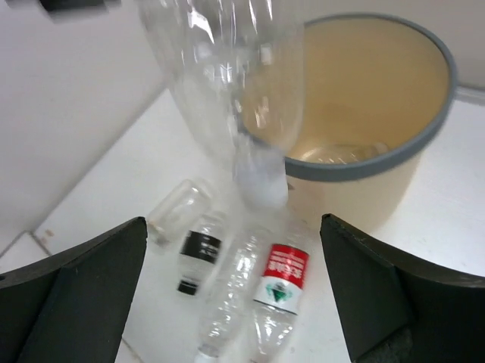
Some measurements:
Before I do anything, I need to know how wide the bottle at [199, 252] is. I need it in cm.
6.1

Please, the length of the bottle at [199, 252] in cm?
16.3

